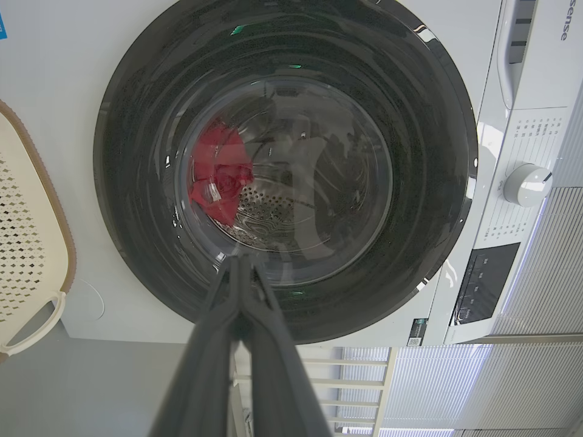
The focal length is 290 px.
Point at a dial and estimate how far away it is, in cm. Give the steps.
Position in the image: (525, 184)
Edge pixels: (519, 205), (533, 164)
Size in the image = √((533 - 519)² + (205 - 164)²) = 43 px
Physical size ≈ 5.3 cm
Depth = focal length · physical size / size in the image = 290 · 5.3 / 43 = 35.7 cm
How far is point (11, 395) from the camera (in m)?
0.46
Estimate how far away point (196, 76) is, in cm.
31.7
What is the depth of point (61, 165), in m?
0.40
